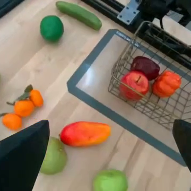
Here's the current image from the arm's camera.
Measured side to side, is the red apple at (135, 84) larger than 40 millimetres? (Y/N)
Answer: Y.
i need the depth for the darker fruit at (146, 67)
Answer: 488 millimetres.
